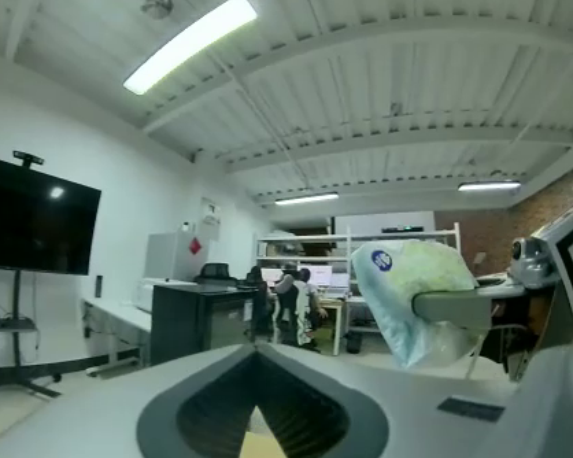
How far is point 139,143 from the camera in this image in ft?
10.776

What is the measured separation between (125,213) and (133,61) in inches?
97.81

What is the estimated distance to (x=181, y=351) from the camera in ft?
3.602

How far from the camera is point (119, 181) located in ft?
9.498

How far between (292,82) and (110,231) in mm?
3746

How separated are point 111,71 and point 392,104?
4.512 meters

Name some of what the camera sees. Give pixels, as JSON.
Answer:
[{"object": "bag", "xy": [411, 291]}]

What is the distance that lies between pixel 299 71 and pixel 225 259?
4619 millimetres

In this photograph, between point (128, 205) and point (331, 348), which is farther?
point (331, 348)

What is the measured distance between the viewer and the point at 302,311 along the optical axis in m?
3.870

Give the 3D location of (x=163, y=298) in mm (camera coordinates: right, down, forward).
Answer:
(-839, 483, 1227)

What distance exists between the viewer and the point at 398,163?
471.7cm

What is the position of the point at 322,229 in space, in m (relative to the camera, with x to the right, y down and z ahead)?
(1.391, 0.022, 7.889)

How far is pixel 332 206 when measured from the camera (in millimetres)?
6850

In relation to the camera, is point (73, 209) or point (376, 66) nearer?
point (73, 209)

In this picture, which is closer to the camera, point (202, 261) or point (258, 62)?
point (258, 62)

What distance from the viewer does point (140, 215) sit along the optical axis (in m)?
3.271

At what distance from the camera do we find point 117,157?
284.0 cm
